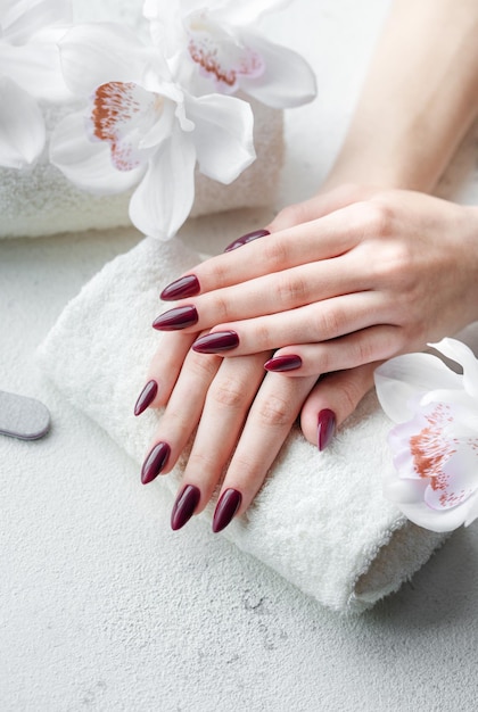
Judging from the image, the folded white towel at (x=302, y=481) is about 18.4 cm long.
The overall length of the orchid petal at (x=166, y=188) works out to 4.8 cm.
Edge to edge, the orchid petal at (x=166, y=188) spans 2.4 cm.
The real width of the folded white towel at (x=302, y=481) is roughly 8.8 cm.
